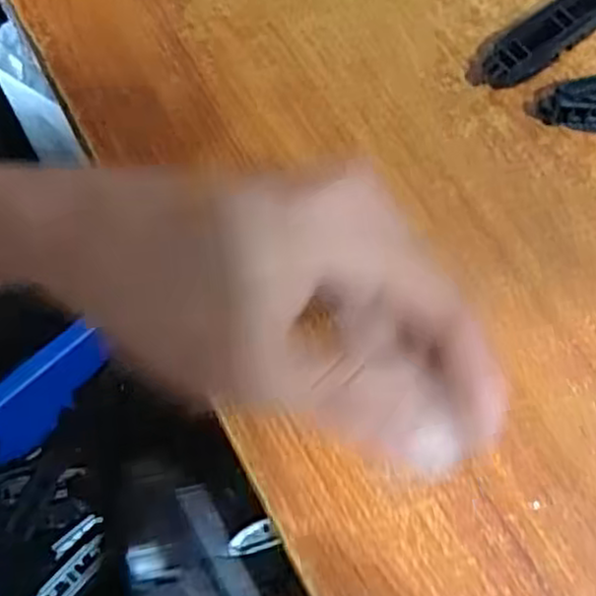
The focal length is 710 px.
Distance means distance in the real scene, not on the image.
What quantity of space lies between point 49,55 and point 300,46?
10.9 centimetres

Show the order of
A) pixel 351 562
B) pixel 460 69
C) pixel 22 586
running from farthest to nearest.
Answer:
1. pixel 22 586
2. pixel 460 69
3. pixel 351 562

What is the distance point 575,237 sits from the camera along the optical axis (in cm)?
26.4

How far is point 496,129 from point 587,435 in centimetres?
12.6

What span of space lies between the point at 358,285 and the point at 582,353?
0.128 meters

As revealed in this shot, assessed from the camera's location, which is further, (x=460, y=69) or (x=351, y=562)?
(x=460, y=69)

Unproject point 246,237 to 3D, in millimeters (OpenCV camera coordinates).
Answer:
(-11, -13, 157)

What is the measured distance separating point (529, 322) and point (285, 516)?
109 millimetres

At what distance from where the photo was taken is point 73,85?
31.3 centimetres

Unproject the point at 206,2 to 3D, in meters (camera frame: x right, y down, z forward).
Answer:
(-0.041, -0.133, 0.315)

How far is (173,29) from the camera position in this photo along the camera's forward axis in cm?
31.0

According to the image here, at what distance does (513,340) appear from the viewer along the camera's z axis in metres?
0.253

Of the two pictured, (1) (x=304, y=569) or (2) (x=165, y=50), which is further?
(2) (x=165, y=50)

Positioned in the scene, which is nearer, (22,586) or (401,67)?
(401,67)

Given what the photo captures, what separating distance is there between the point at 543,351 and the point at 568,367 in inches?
0.41

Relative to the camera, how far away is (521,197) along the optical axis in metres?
0.272

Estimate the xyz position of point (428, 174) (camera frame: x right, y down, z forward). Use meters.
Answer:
(0.053, -0.050, 0.281)

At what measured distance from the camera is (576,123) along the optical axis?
0.921 feet

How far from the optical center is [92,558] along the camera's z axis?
1.879 ft

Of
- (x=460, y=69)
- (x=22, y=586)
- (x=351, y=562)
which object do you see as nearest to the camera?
(x=351, y=562)

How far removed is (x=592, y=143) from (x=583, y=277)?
0.061m

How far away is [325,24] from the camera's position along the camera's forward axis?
310 millimetres

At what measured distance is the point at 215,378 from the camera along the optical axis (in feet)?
0.536
